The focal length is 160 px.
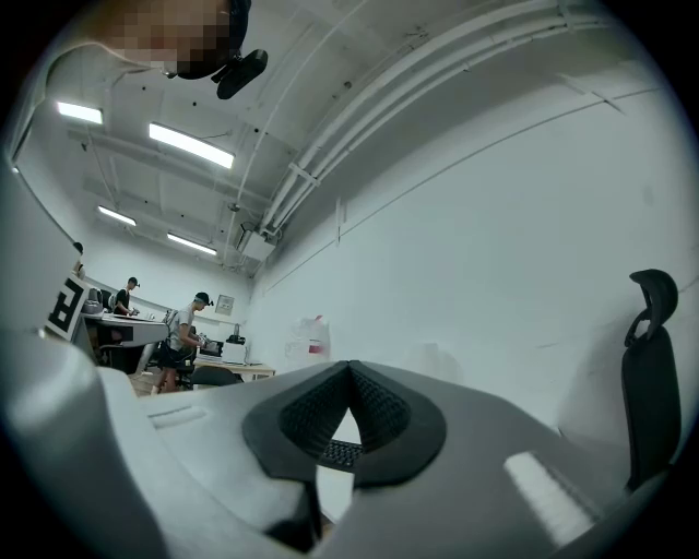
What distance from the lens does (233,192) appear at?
2.52 metres

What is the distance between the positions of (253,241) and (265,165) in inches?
55.69

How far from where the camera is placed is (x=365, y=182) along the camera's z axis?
163.8 centimetres

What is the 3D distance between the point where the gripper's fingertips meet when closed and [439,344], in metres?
0.76

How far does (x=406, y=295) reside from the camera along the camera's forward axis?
89.6cm

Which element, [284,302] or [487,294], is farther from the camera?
[284,302]

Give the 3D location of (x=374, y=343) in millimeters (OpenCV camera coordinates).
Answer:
(147, 404, 963)

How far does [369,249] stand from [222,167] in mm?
3034

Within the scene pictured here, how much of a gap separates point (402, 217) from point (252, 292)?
195.91 inches

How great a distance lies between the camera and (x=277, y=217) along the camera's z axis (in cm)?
223.8

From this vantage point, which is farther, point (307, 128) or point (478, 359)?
point (307, 128)

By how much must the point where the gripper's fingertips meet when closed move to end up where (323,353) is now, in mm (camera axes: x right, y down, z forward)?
(-203, 560, 1151)

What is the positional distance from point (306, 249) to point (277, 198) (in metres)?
0.78

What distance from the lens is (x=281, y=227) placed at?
11.073ft

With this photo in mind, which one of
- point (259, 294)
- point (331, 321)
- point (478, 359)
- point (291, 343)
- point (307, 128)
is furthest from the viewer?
point (259, 294)

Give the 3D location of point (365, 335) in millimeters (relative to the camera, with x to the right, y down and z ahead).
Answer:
(99, 378, 1031)

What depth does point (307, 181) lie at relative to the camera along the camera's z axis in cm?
167.3

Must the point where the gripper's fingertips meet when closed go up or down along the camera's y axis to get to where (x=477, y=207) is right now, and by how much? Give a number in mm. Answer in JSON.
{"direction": "up", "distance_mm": 410}

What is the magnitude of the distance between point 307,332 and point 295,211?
2.69 m

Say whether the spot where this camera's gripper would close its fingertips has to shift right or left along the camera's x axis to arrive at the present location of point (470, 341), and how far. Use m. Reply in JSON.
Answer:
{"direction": "right", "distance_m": 0.516}

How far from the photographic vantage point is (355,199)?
167.7 centimetres

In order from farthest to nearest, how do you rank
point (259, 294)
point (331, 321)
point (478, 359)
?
point (259, 294)
point (331, 321)
point (478, 359)

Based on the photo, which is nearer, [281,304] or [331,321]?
[331,321]

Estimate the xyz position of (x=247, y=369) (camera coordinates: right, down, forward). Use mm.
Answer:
(-1275, 1152, 1714)

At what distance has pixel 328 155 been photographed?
139.0 centimetres

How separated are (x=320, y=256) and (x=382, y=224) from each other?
870 millimetres

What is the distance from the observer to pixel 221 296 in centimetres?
419.4
